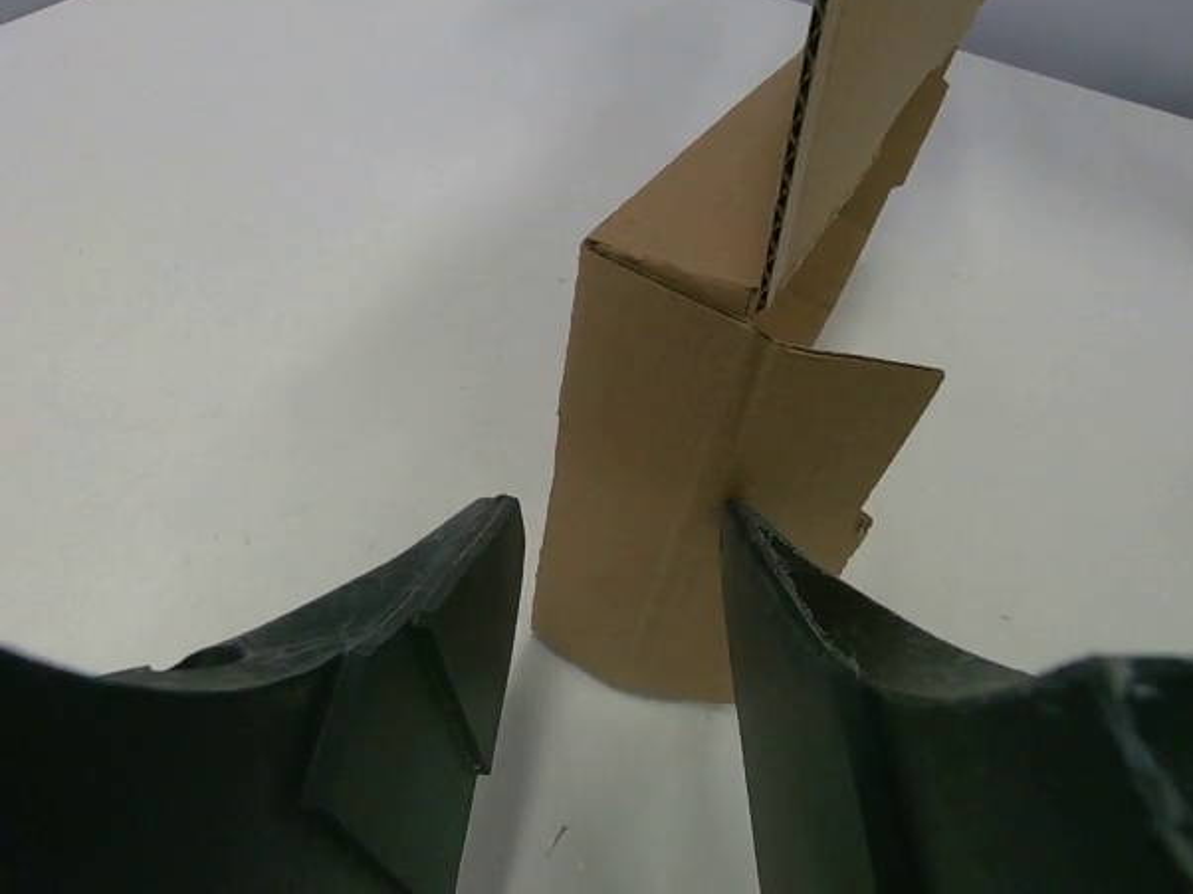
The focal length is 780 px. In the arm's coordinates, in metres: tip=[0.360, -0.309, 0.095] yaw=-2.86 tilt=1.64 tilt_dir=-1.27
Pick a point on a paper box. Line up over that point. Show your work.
Paper box: at (698, 403)
Going straight down, the gripper lands at: (577, 696)
Error right in the image ~ 0.009 m
Error up in the image ~ 0.003 m
Image right, in the arm's axes = (cos(yaw), sin(yaw)) = (cos(-2.86), sin(-2.86)) = (-0.961, -0.278)
Image up, in the arm's axes = (-sin(yaw), cos(yaw)) = (0.278, -0.961)
Move = error right * image right + error up * image up = 0.009 * (-0.961, -0.278) + 0.003 * (0.278, -0.961) = (-0.008, -0.005) m
New position = tip + move = (0.360, -0.309) + (-0.008, -0.005) = (0.352, -0.314) m
Distance to move = sqrt((-0.008)**2 + (-0.005)**2) = 0.009 m
Lined up before moving (within 0.02 m)? 0.009 < 0.02, so yes
